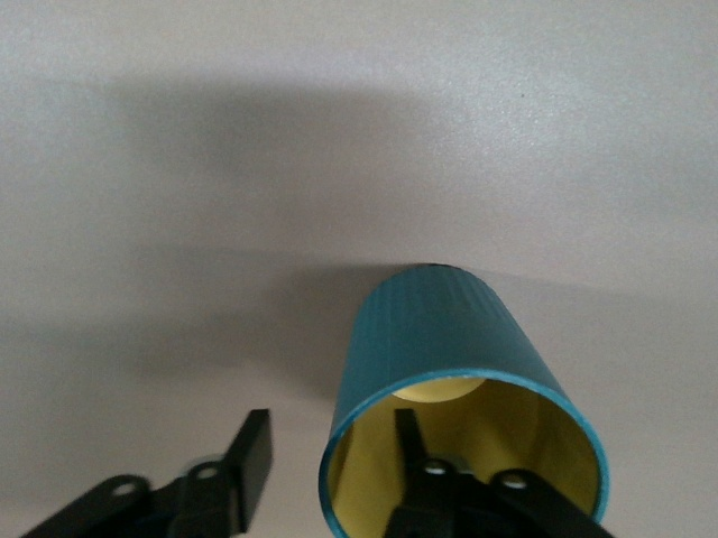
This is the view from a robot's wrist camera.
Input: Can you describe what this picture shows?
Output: A blue cup with a yellow inside lies on its side on a pale surface, with one black gripper finger in front of its opening and another off to its left.
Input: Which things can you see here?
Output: A cup, two black gripper fingers and a pale surface.
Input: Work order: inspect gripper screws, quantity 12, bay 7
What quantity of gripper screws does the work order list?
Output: 12 screws
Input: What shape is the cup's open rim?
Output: Round
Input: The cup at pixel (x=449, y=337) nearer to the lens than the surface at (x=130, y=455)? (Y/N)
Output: Y.
